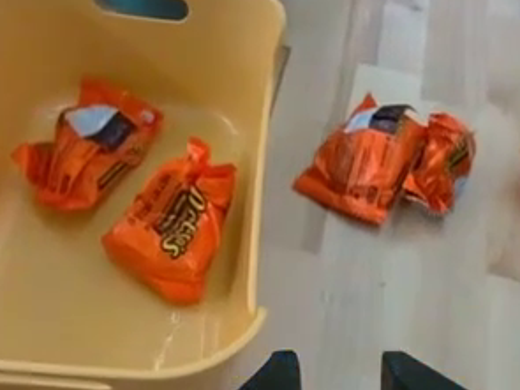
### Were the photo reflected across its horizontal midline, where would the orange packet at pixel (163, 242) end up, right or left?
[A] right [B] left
[B] left

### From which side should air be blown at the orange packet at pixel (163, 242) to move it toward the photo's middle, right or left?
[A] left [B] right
[A] left

